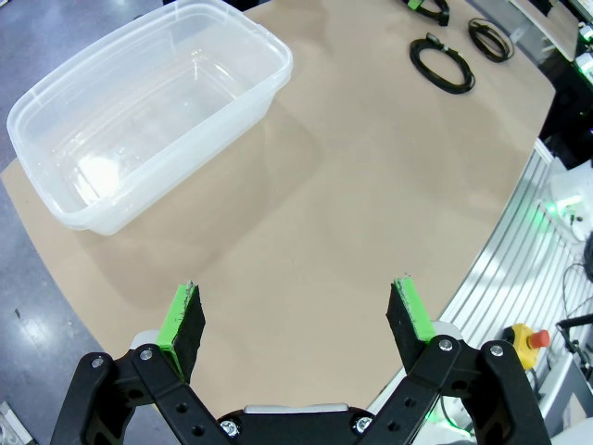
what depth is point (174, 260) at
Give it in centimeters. roughly 39 cm
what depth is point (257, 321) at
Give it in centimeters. roughly 39 cm
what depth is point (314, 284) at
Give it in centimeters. roughly 41 cm
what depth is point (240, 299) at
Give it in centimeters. roughly 39 cm
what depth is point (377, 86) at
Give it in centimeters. roughly 54 cm
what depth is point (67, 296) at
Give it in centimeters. roughly 34 cm
